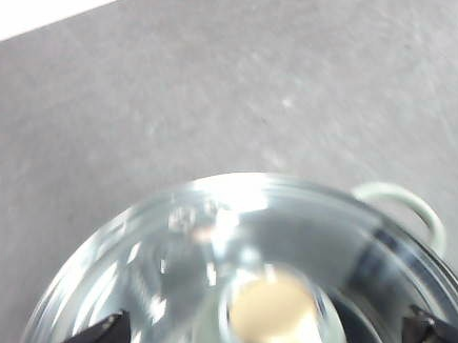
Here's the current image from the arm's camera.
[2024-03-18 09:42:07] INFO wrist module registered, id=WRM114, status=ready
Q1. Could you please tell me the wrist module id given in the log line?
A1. WRM114

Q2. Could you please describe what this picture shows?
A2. A pot with a clear glass lid and a light tan knob sits on a mottled grey surface, with dark gripper tips at the bottom edge of the view.

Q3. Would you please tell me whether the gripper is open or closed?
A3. The gripper is open.

Q4. Please tell me how far I should go up or down in the gripper frame to center on the knob at pixel (272, 337).
A4. down by 1.6 inches

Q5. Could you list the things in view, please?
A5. Pot, glass lid, knob, side handle, grey surface, gripper tips

